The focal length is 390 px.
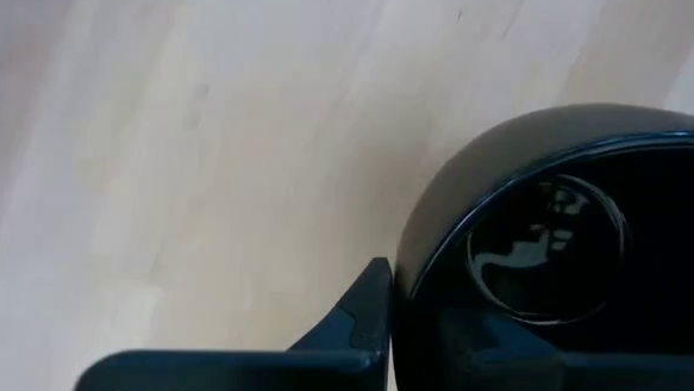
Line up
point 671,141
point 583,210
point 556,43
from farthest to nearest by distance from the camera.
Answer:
point 556,43 → point 583,210 → point 671,141

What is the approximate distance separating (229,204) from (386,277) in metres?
0.128

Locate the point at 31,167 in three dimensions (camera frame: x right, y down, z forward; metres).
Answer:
(-0.160, -0.014, 0.201)

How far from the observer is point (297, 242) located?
196 mm

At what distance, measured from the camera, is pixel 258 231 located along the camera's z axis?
0.197m

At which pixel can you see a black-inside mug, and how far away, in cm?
[573,272], 14.2 cm

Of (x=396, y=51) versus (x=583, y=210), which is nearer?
(x=583, y=210)

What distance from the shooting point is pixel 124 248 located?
20.1 centimetres

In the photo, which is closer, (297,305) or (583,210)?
(583,210)

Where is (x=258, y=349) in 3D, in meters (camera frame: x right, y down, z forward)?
(-0.046, 0.081, 0.200)

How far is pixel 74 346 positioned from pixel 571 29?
0.301 m

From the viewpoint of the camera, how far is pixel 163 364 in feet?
0.116

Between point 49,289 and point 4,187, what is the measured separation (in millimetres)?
56

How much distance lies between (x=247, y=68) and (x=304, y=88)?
0.030m

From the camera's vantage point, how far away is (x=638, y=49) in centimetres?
18.2

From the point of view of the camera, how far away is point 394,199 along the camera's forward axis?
19.2 centimetres

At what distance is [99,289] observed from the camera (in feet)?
0.665

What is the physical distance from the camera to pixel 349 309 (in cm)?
7.2
